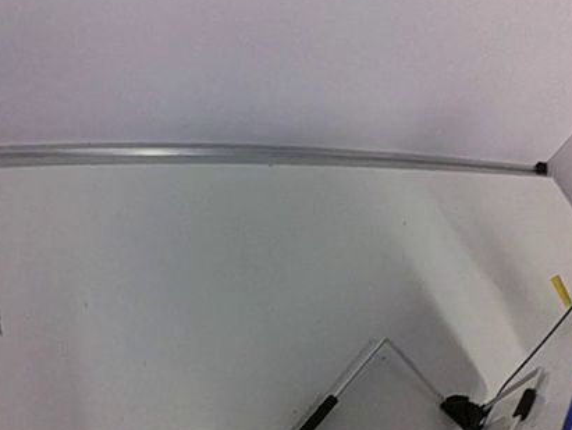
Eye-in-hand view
The nearer to the camera, of point <571, 150> and point <407, 86>, is point <407, 86>.
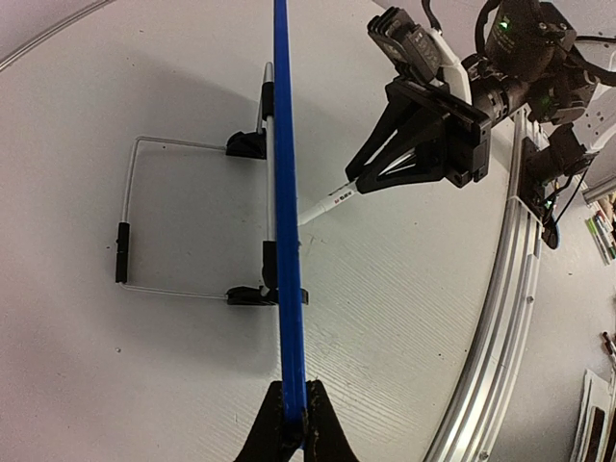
The nearer to the camera, of point <506, 360> and point <384, 442>, is point <384, 442>.
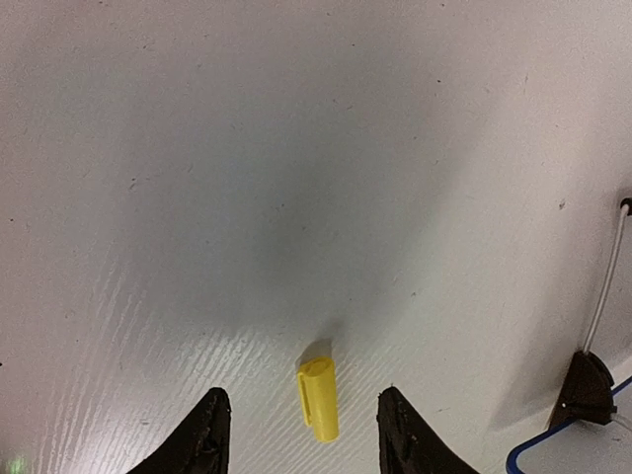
The nearer to the camera, of point <344, 187> and point <588, 309>, is point <344, 187>.
